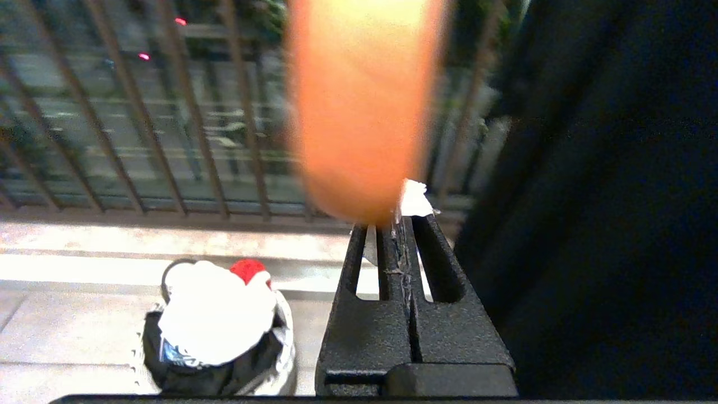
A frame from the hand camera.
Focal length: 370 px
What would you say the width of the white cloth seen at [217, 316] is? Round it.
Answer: ~24 cm.
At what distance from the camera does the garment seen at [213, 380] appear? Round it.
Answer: ~80 cm.
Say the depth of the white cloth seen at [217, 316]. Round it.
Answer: ~79 cm.
